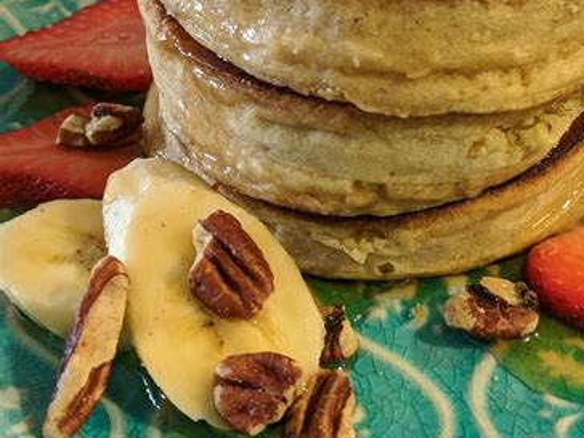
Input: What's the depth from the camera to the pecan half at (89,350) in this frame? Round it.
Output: 30cm
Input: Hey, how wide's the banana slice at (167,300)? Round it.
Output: 3cm
